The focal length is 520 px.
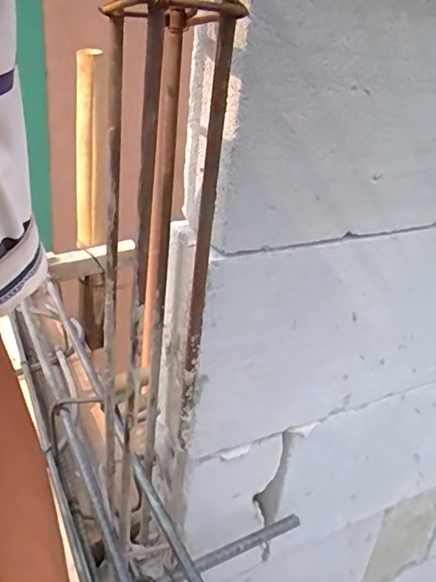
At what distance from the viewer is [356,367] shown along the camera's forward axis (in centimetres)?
52.0

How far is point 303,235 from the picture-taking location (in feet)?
1.313

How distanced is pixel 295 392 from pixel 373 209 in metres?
0.183

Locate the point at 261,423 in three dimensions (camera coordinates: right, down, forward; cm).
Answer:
(4.0, 12.1, 49.2)

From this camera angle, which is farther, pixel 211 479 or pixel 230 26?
pixel 211 479

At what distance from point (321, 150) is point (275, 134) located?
4.5 centimetres

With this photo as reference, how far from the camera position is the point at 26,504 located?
0.276 m

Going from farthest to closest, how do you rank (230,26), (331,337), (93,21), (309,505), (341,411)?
(309,505) → (341,411) → (331,337) → (93,21) → (230,26)

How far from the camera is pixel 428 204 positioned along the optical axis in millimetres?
439

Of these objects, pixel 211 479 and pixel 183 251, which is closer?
pixel 183 251

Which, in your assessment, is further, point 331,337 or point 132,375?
point 331,337

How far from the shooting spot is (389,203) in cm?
42.2

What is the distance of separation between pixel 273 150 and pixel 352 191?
0.091 m

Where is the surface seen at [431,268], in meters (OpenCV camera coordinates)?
(0.205, -0.022, 0.503)

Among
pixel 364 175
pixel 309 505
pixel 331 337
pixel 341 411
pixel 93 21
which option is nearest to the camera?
pixel 93 21

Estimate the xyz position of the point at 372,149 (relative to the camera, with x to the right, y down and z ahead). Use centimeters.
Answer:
(11.7, -10.8, 38.6)

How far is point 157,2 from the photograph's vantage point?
23.1 cm

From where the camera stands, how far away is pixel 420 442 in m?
0.664

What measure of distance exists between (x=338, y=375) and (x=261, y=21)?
339 millimetres

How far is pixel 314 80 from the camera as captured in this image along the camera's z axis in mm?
327

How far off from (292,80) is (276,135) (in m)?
0.037

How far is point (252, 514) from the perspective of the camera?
56.7cm

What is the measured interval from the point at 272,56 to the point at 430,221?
0.752 ft
